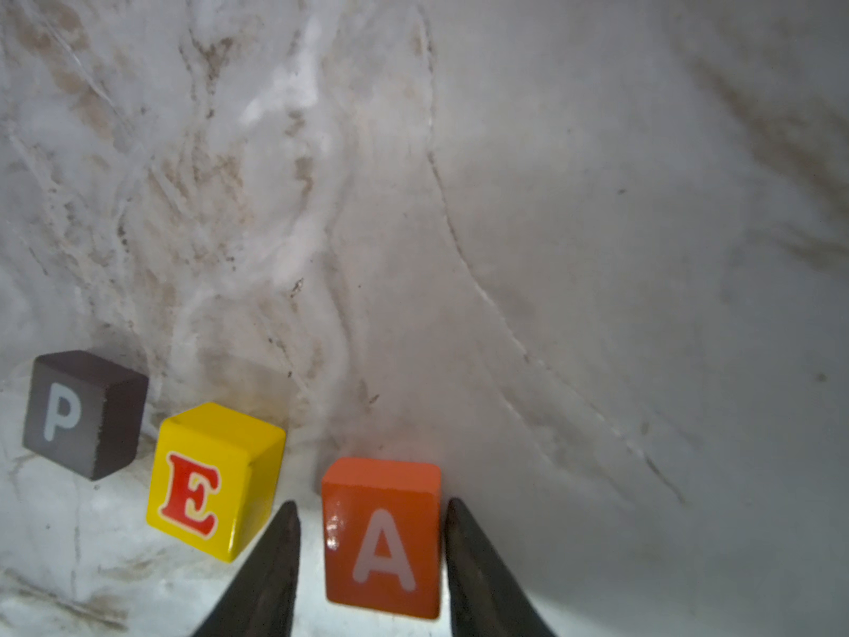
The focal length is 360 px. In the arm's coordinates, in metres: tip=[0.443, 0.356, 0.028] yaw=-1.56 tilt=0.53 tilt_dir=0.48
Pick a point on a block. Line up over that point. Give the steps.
Block: at (381, 536)
Where the gripper would land: (375, 519)
Offset right in the image ≈ 0.004 m
Offset up in the image ≈ 0.002 m
Image right, in the arm's axes = (cos(yaw), sin(yaw)) = (cos(-1.56), sin(-1.56)) = (0.011, -1.000)
Image up, in the arm's axes = (-sin(yaw), cos(yaw)) = (1.000, 0.011)
Move = offset right * image right + offset up * image up = 0.004 * (0.011, -1.000) + 0.002 * (1.000, 0.011) = (0.002, -0.004) m
New position = tip + move = (0.443, 0.356) + (0.002, -0.004) = (0.445, 0.352) m
Distance to move = sqrt(0.002^2 + (-0.004)^2) = 0.004 m
Already lined up (within 0.02 m)? 0.004 < 0.02, so yes
